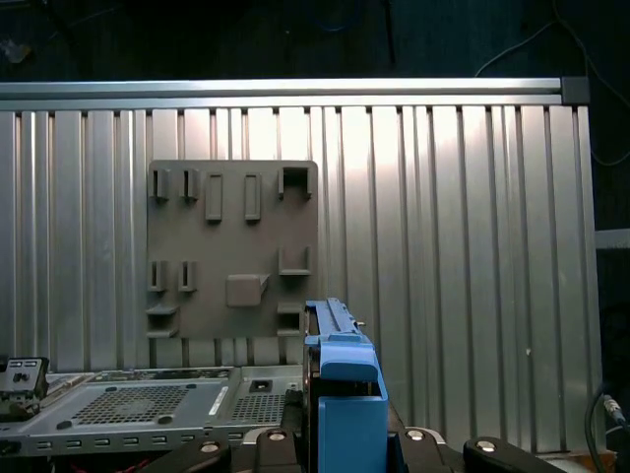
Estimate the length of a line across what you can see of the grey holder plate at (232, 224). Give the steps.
True span ~ 21.2 cm
Edge pixels: (231, 336), (233, 162)
Span in pixels = sqrt((233 - 231)**2 + (336 - 162)**2) = 174 px
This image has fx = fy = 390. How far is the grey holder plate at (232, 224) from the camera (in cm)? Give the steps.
Distance from the camera = focal length * true span / span in pixels = 390 * 21.2 / 174 = 47.5 cm
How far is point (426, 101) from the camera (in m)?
0.502
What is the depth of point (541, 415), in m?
0.499
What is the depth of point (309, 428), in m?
0.118
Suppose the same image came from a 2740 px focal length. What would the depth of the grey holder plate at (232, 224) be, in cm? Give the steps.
Distance from the camera = focal length * true span / span in pixels = 2740 * 21.2 / 174 = 333.8 cm
